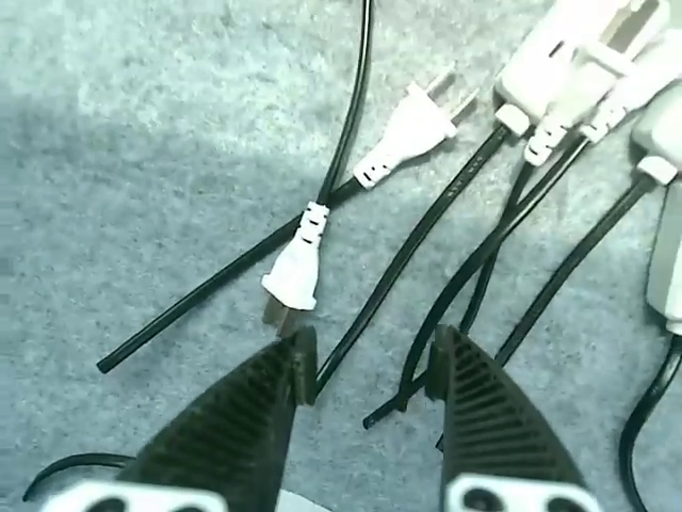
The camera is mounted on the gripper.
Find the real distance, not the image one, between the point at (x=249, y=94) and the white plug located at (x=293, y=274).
7.0 cm
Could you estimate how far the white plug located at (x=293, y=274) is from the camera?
18.0 cm
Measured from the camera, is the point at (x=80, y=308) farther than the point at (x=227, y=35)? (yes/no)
yes
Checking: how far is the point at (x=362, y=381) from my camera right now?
20.6 cm
